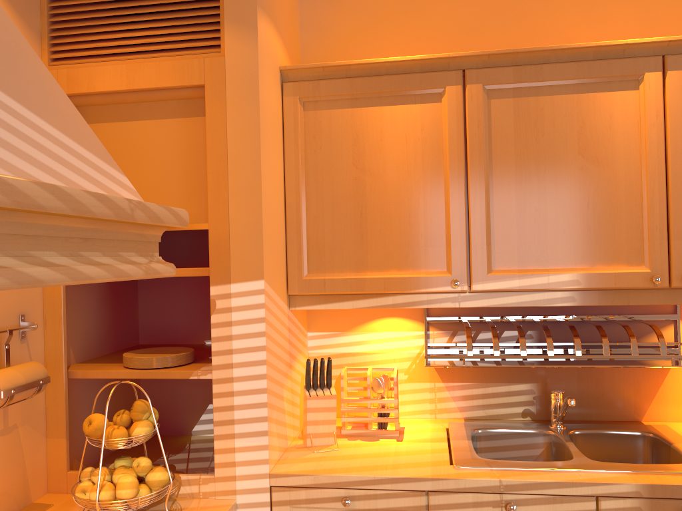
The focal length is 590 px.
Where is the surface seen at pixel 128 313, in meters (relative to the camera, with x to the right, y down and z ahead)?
(-0.84, 0.23, 2.32)

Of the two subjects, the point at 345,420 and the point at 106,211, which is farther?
the point at 345,420

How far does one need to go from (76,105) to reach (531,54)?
1439 mm

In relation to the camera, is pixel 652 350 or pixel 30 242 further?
pixel 652 350

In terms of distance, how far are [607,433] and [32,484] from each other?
1.83 meters

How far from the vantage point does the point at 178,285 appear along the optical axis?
2378 mm

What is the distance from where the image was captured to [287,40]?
209 centimetres

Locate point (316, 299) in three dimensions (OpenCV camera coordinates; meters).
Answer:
(-0.08, 0.15, 1.99)

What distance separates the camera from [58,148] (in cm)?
91

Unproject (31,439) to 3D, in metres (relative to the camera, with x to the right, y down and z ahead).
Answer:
(-0.91, 0.54, 1.74)

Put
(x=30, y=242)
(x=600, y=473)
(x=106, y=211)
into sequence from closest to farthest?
1. (x=30, y=242)
2. (x=106, y=211)
3. (x=600, y=473)

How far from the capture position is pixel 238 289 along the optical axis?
1.72 meters

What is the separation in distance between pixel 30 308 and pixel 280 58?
1.11 meters

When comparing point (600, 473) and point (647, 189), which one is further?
point (647, 189)

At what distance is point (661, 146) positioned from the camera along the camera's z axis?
1803mm

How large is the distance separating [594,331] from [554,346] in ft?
0.50

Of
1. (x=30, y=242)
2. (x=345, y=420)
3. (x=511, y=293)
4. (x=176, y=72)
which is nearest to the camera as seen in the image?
(x=30, y=242)

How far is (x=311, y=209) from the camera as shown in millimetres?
1971

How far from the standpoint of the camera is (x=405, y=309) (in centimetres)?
225

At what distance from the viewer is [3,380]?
148 centimetres

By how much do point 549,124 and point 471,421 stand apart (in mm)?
1090

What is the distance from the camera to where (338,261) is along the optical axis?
1.96 metres

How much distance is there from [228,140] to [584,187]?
1.10 metres
